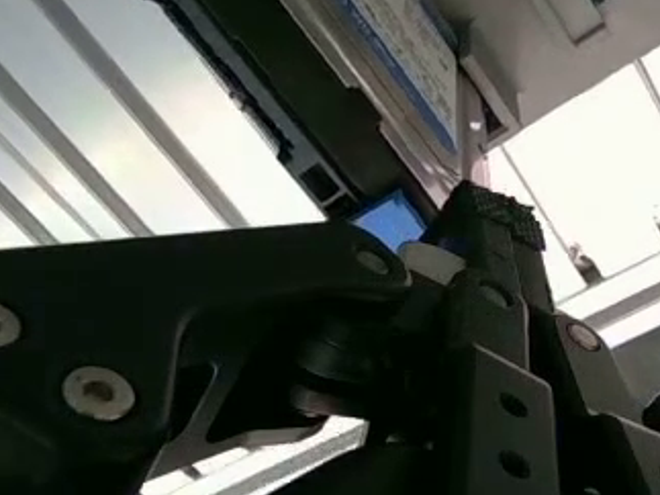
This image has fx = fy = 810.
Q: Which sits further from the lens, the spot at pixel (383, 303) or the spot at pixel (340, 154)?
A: The spot at pixel (340, 154)
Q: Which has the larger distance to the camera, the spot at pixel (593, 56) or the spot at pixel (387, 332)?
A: The spot at pixel (593, 56)
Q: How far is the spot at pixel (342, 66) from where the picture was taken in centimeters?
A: 16.6 centimeters
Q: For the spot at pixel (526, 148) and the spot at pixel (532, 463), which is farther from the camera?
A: The spot at pixel (526, 148)
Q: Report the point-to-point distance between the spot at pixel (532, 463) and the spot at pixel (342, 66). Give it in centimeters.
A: 10.4 centimeters
